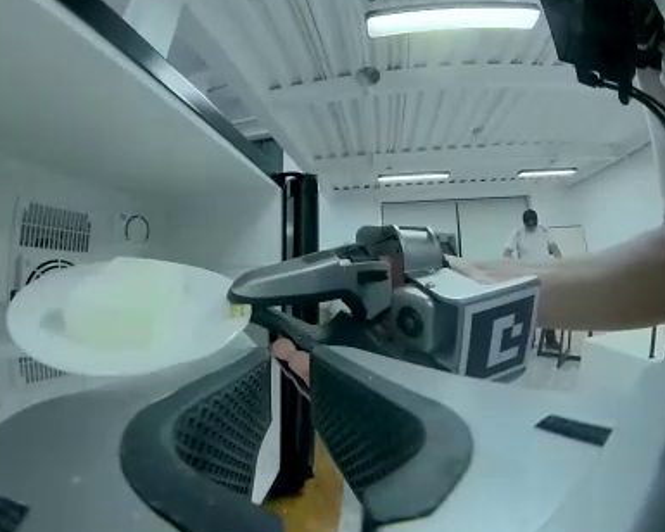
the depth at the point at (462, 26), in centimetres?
I'd say 143.1 centimetres.
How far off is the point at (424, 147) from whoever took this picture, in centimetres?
About 426.8 centimetres from the camera.
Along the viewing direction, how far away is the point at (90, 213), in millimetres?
248 millimetres from the camera.
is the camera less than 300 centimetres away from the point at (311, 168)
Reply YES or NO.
NO
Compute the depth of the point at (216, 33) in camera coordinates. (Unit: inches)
Depth: 58.1 inches.
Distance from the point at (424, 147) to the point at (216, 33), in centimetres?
About 378.1 centimetres apart.
